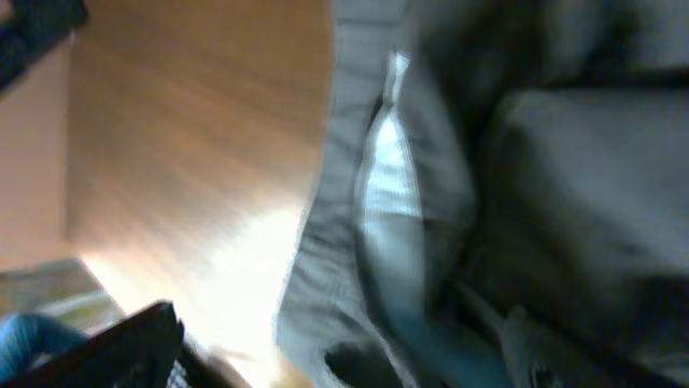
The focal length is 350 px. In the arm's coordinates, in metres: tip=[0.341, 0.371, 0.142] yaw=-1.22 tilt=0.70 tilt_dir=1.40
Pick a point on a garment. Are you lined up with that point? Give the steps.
Garment: at (556, 84)
Going straight down, the gripper lands at: (485, 230)
Gap right in the picture ~ 0.033 m
Gap up in the picture ~ 0.083 m
Picture right, in the arm's axes = (cos(yaw), sin(yaw)) = (cos(-1.22), sin(-1.22)) = (0.344, -0.939)
Picture up, in the arm's axes = (-sin(yaw), cos(yaw)) = (0.939, 0.344)
Move = gap right * picture right + gap up * picture up = 0.033 * (0.344, -0.939) + 0.083 * (0.939, 0.344) = (0.089, -0.002) m
Goal = tip + move = (0.341, 0.371) + (0.089, -0.002) = (0.430, 0.369) m
Length of the move = sqrt(0.089**2 + (-0.002)**2) = 0.089 m
Lined up (within 0.02 m)? 0.089 >= 0.02, so no
